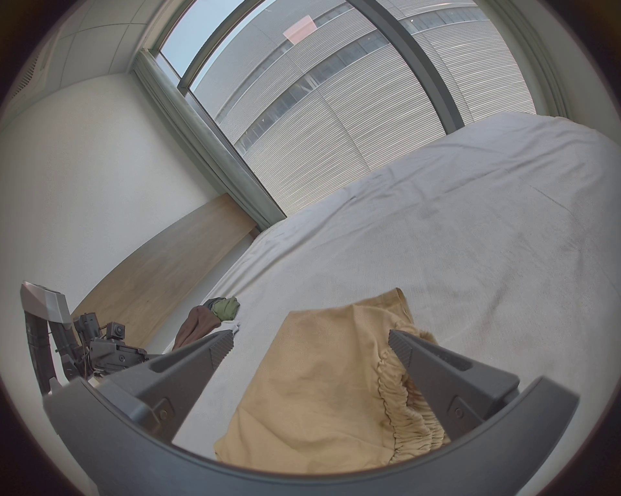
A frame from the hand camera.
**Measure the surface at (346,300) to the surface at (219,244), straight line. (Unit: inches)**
Approximately 42.4 in.

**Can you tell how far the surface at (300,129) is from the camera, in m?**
It's roughly 1.006 m from the lens.

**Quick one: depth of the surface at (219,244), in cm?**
It's 108.5 cm away.

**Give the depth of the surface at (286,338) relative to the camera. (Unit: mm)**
224 mm, roughly.

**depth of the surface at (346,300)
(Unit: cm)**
26.3 cm.

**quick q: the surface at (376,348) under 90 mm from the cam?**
No

